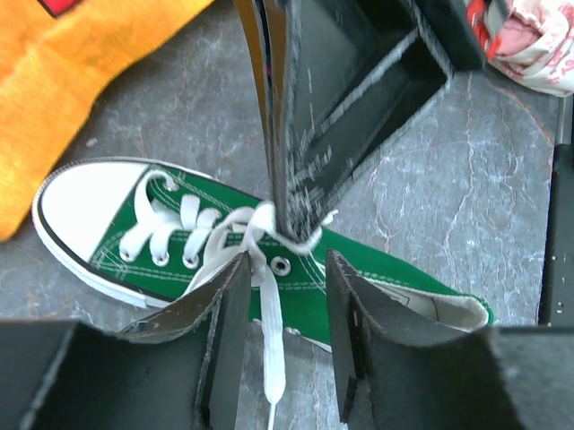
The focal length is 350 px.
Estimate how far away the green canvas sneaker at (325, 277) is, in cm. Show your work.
Actual span ≈ 25.0 cm
Endpoints: (33, 205), (491, 319)
Span in the image = √((491 - 33)² + (319 - 205)²) = 472 px
Distance from the camera = focal length · actual span / span in the image = 350 · 25.0 / 472 = 18.5 cm
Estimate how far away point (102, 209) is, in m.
0.20
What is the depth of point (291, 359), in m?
0.22
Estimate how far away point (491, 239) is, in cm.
26.4
